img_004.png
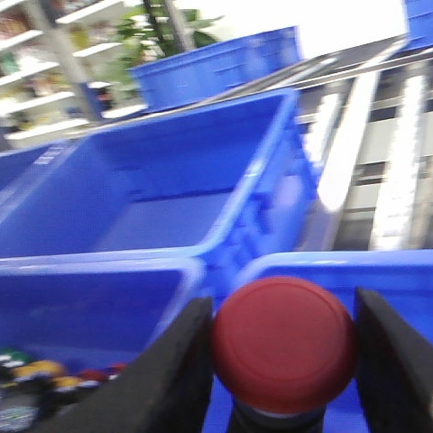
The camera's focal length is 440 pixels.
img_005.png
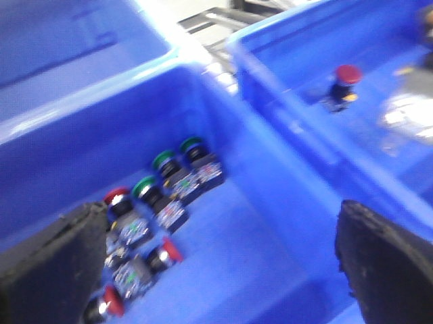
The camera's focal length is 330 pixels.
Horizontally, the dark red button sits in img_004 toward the right.
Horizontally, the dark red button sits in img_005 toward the right.
